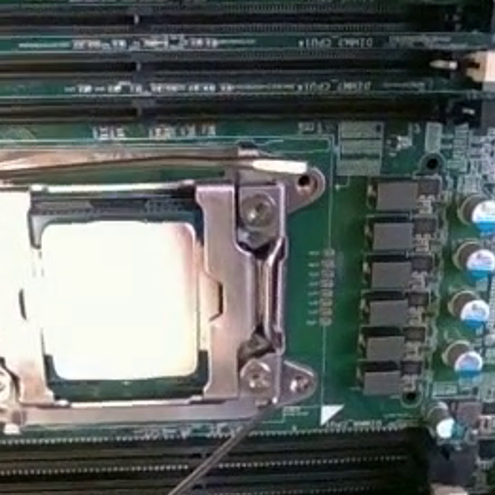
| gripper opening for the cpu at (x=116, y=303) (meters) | 0.040 |
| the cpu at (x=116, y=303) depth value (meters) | 0.190 |
